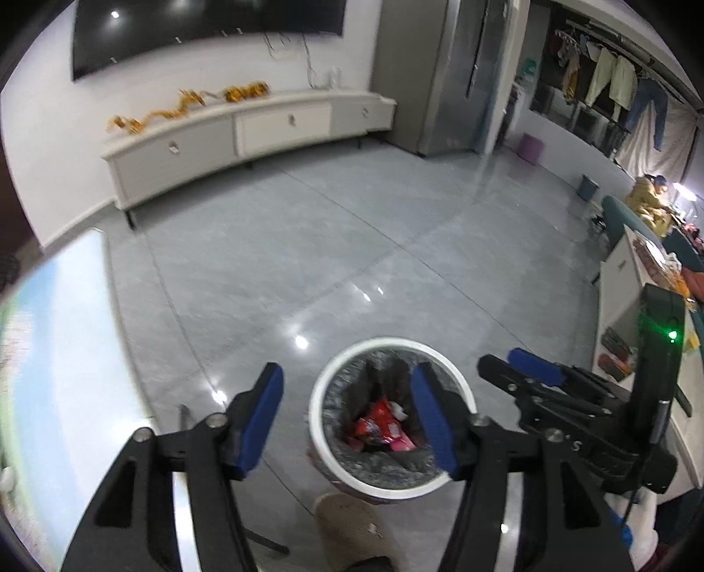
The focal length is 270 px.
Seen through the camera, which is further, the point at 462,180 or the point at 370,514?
the point at 462,180

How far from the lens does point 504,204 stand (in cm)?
147.5

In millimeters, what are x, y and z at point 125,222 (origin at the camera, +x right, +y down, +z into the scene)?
(-1104, -369, 963)

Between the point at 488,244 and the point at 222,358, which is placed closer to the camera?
the point at 222,358

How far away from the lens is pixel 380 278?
2.923ft

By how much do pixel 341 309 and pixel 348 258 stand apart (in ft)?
0.741

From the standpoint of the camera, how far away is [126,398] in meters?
0.136

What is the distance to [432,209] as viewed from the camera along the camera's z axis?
1.247m

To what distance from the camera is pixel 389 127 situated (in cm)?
170.4

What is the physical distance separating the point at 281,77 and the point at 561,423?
183.0 centimetres

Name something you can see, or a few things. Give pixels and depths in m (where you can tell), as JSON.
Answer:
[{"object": "TV", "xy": [206, 31]}, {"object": "floor", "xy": [307, 246], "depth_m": 0.953}, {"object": "red wrapper", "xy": [378, 424], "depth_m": 0.438}, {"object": "grey bag", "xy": [343, 422]}]

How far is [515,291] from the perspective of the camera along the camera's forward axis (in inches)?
37.02

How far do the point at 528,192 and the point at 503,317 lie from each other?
64.03 inches

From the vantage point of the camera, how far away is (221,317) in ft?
2.376

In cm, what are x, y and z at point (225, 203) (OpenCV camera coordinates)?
(-56.2, -42.4, 109.4)

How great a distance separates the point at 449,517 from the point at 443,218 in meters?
1.197

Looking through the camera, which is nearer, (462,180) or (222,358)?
(222,358)

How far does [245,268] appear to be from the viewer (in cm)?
85.5
